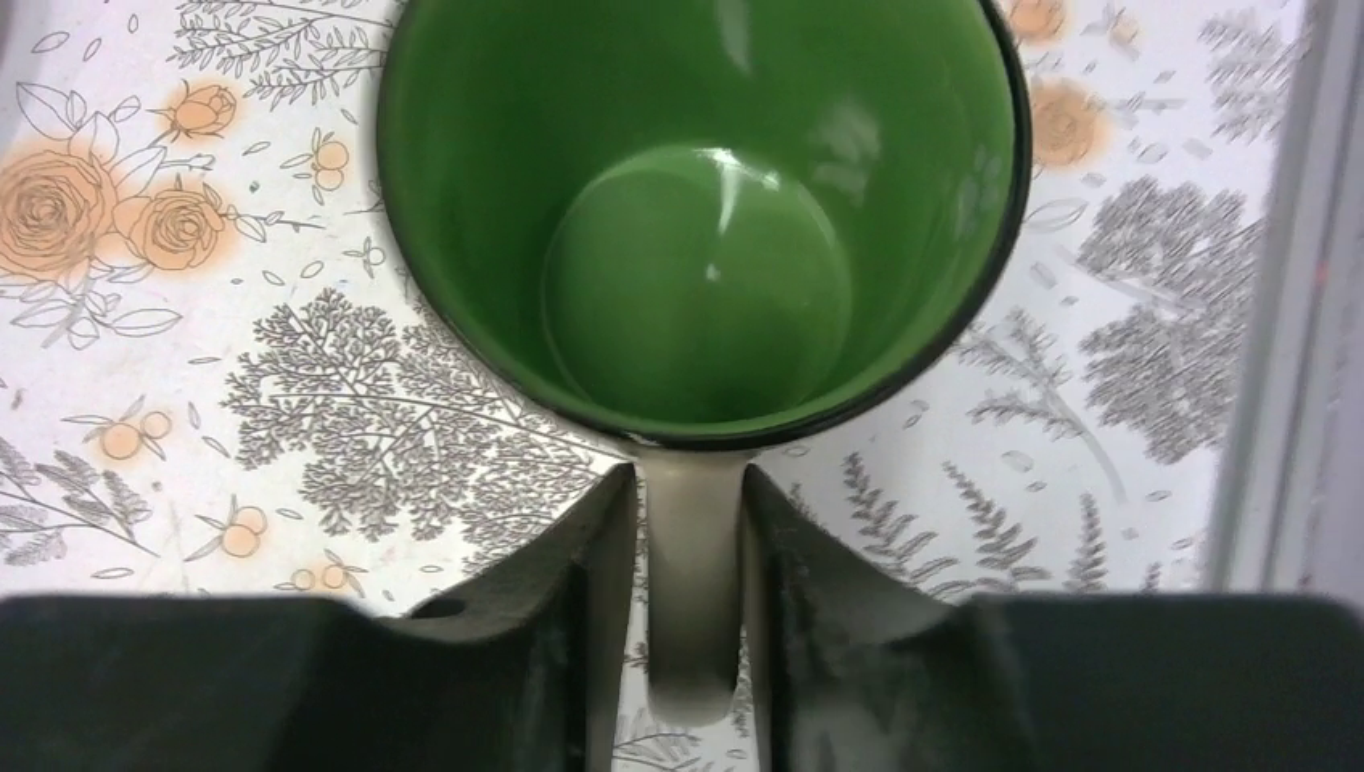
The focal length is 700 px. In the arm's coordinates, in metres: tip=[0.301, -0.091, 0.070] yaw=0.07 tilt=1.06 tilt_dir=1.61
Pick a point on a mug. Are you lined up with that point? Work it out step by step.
Mug: pixel (703, 184)
Spot straight below the gripper: (684, 479)
Error right in the picture ≈ 0.005 m
Error up in the picture ≈ 0.068 m
Picture right, in the arm's axes = (cos(yaw), sin(yaw)) = (cos(0.07), sin(0.07)) = (0.998, 0.070)
Picture up, in the arm's axes = (-sin(yaw), cos(yaw)) = (-0.070, 0.998)
Move = error right * picture right + error up * picture up = 0.005 * (0.998, 0.070) + 0.068 * (-0.070, 0.998) = (0.000, 0.068) m
Target = tip + move = (0.301, -0.091) + (0.000, 0.068) = (0.301, -0.023) m
Distance to move = sqrt(0.000^2 + 0.068^2) = 0.068 m
Lined up (within 0.02 m)? 0.068 >= 0.02, so no
